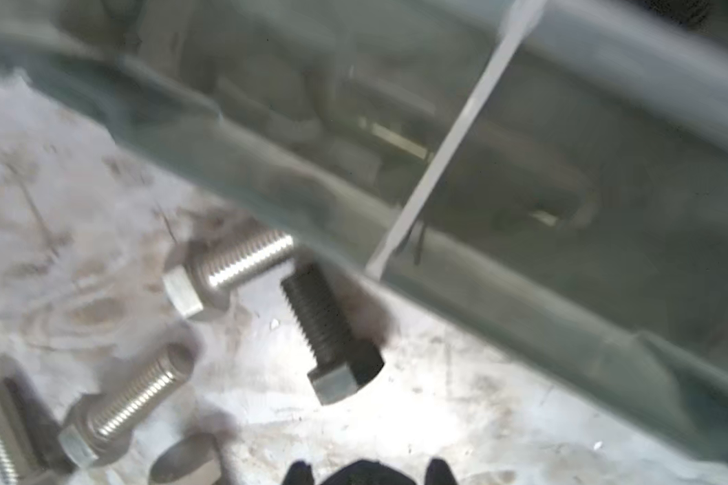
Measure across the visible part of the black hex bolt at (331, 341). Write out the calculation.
True span ≈ 4.0 cm
Edges: (296, 271), (356, 391)
Span in the image = √((356 − 296)² + (391 − 271)²) = 134 px
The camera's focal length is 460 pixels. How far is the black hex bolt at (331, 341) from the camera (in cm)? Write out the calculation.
Depth = focal length × true span / span in the image = 460 × 4.0 / 134 = 13.7 cm
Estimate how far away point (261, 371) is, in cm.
17.5
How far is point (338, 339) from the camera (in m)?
0.151
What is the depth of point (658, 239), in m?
0.139
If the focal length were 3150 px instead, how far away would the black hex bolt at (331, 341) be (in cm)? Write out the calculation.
Depth = focal length × true span / span in the image = 3150 × 4.0 / 134 = 94.0 cm
